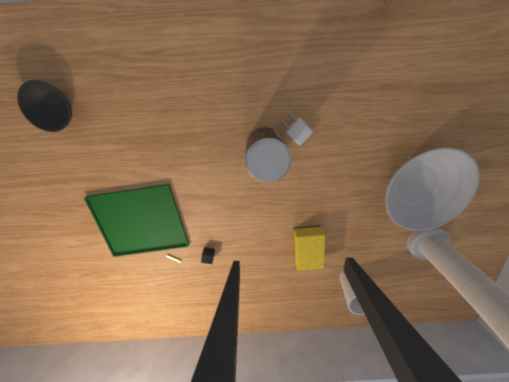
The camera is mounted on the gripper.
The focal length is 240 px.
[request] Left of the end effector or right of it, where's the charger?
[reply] right
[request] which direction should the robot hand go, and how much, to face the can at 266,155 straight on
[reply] 0.0 centimeters to the left, 0.4 centimeters up
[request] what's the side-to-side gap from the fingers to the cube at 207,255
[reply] 12.6 centimeters to the left
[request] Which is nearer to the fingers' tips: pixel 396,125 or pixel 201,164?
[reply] pixel 201,164
